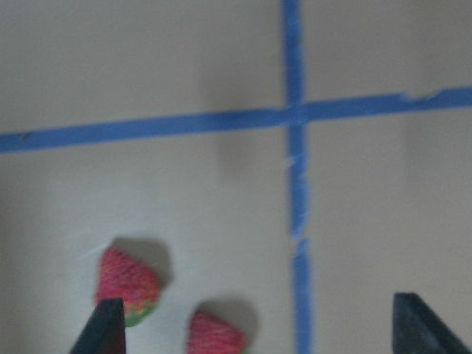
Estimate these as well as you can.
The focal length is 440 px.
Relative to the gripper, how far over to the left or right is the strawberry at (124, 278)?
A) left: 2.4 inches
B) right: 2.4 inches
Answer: A
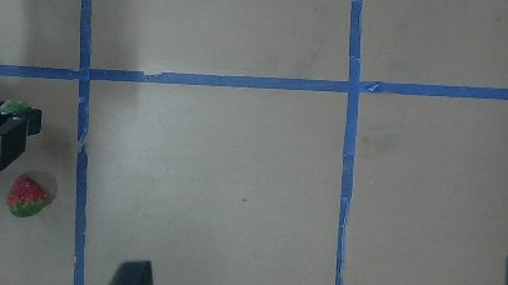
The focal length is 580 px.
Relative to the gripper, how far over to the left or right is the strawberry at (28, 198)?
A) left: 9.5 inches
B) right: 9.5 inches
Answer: A
